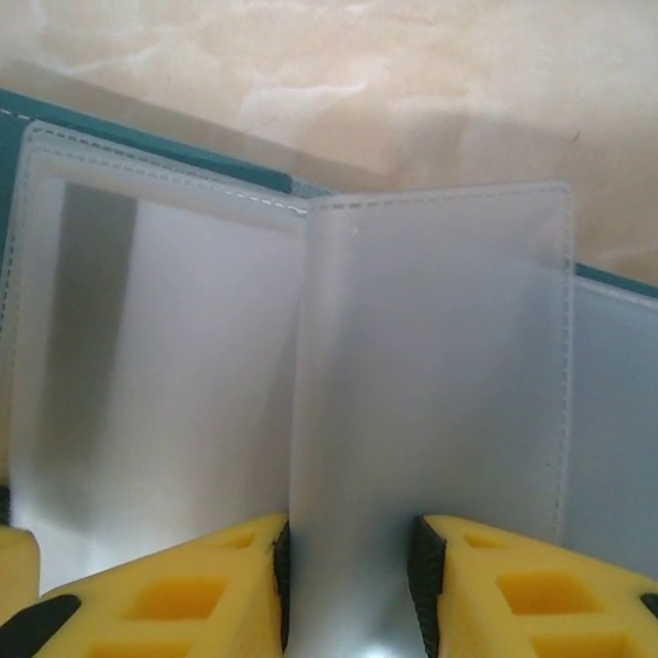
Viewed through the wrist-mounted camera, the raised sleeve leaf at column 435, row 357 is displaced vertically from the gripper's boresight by 3.4 cm up.
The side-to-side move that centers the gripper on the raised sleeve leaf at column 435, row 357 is 1.1 cm to the right.
